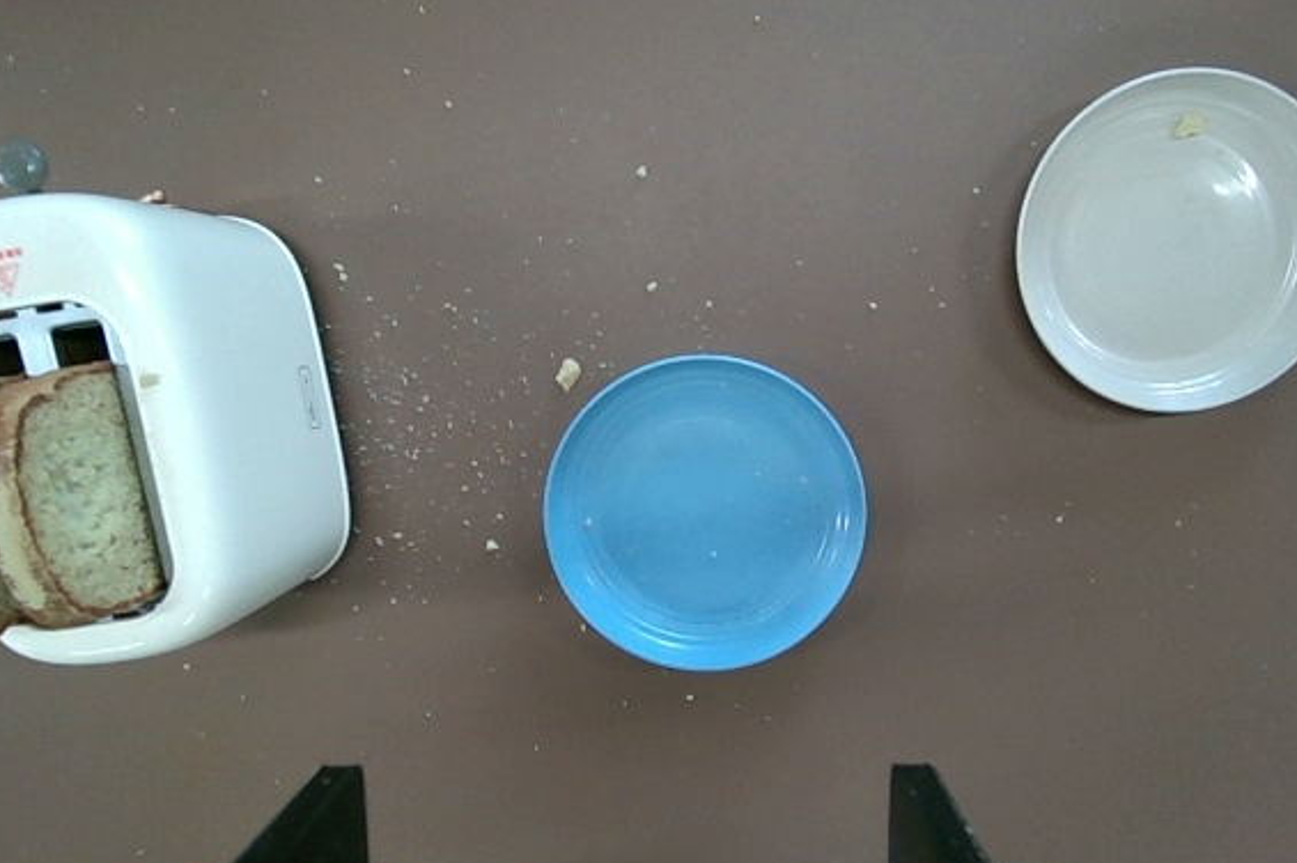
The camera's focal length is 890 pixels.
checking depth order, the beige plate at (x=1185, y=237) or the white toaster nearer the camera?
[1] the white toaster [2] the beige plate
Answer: [1] the white toaster
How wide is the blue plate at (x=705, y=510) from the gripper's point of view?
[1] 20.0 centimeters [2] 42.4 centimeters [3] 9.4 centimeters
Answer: [1] 20.0 centimeters
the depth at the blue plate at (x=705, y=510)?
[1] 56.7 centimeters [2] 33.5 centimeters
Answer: [1] 56.7 centimeters
